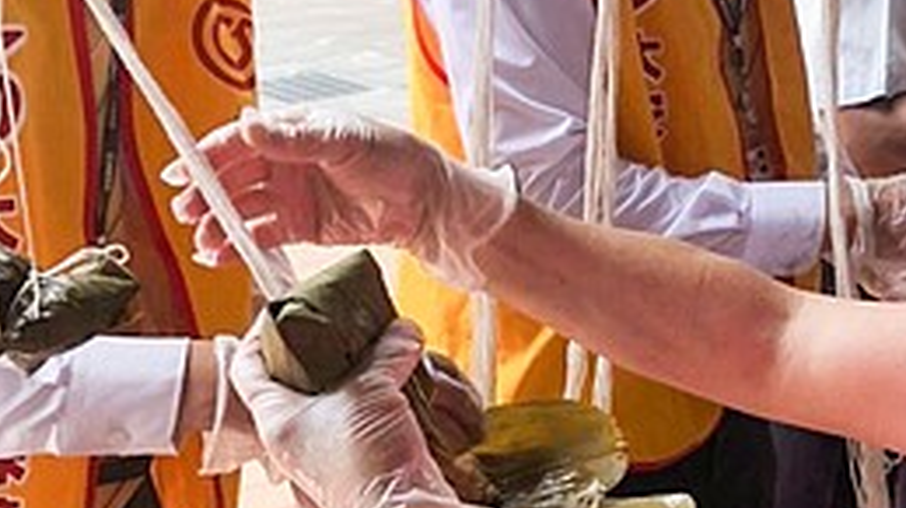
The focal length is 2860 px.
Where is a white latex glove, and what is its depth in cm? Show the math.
Position in the image: (348, 190)
Opposite edges: (166, 169), (508, 211)
Apparent size = √((508 - 166)² + (211 - 169)²) = 345 px
Physical size ≈ 21.7 cm
Distance from the camera = focal length × physical size / apparent size = 2860 × 21.7 / 345 = 179.9 cm
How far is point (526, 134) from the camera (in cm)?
217.4
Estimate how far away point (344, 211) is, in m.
1.811
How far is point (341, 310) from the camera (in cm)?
153.0
